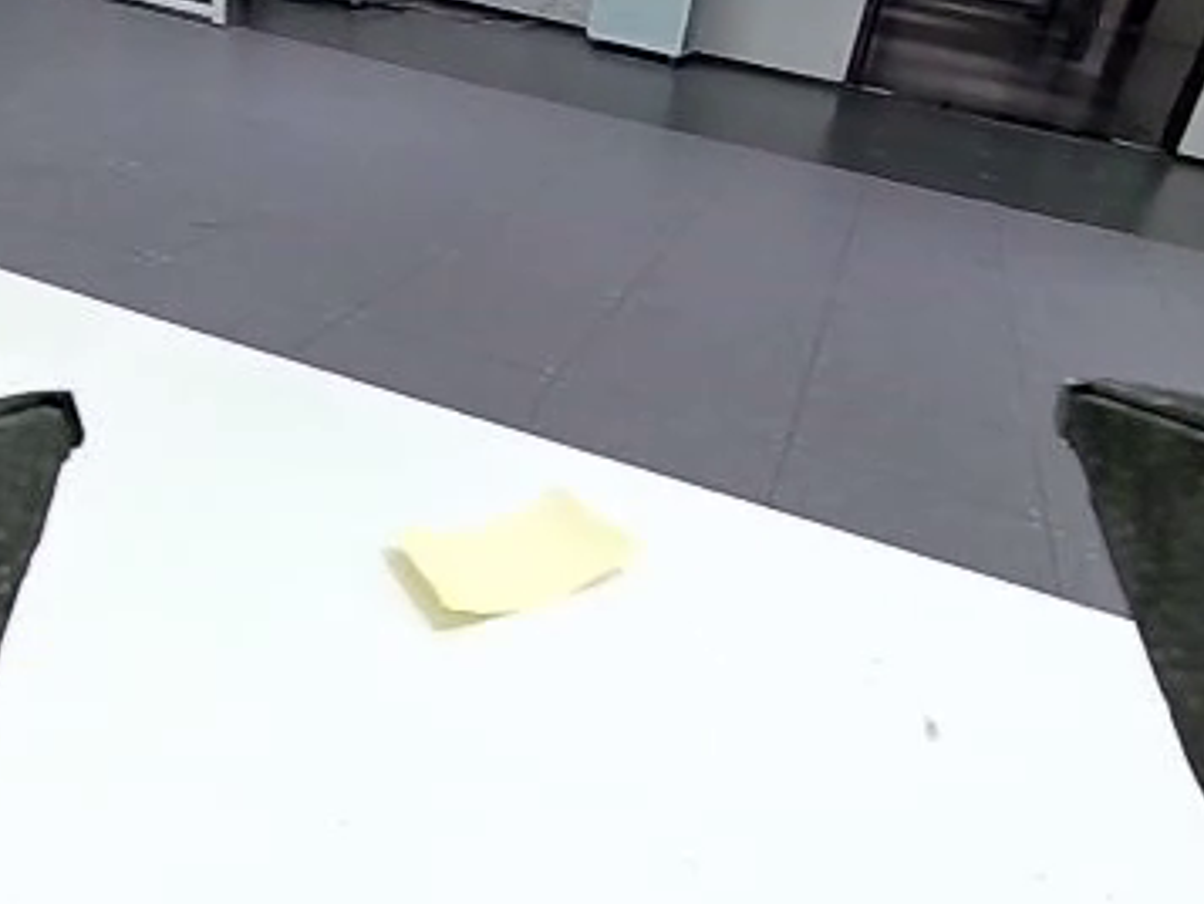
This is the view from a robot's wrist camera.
The picture puts the yellow note at a depth of 409 millimeters.
In real life, the yellow note is about 93 millimeters long.
